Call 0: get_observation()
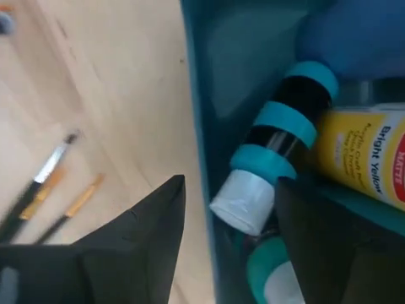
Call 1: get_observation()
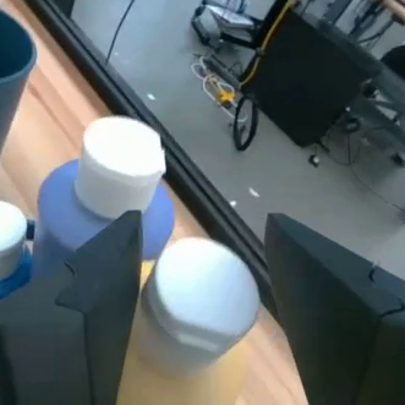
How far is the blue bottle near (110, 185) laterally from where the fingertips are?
About 3.0 centimeters left.

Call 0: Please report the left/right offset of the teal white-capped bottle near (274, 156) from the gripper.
It's 2.0 centimeters right.

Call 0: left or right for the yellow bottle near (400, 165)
Right for the yellow bottle near (400, 165).

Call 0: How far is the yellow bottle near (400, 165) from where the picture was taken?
9.8 centimeters, roughly.

